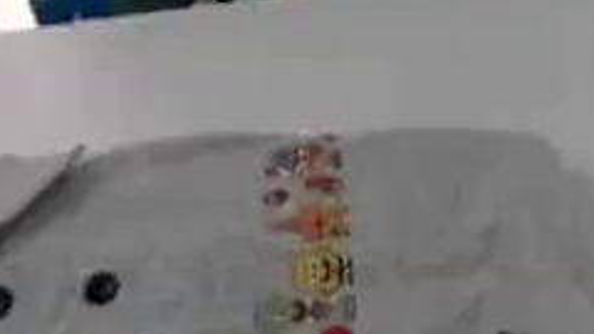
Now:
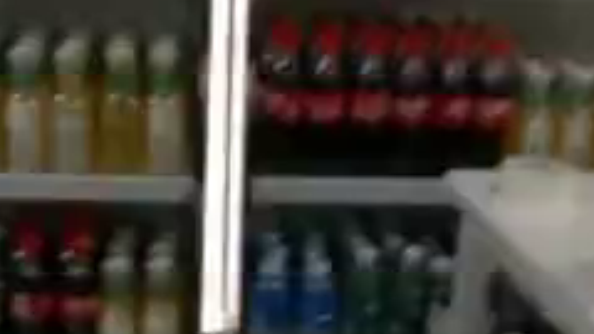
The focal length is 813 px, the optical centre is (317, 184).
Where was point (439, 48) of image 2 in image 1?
out of view
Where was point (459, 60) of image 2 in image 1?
out of view
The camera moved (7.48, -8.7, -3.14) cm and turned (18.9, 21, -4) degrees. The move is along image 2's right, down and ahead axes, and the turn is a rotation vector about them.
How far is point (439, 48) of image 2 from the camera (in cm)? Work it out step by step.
Same point in image 1: out of view, so can't triangulate
Estimated depth ≈ 108.5 cm
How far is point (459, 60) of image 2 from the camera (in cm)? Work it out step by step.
Same point in image 1: out of view, so can't triangulate
Estimated depth ≈ 106.7 cm
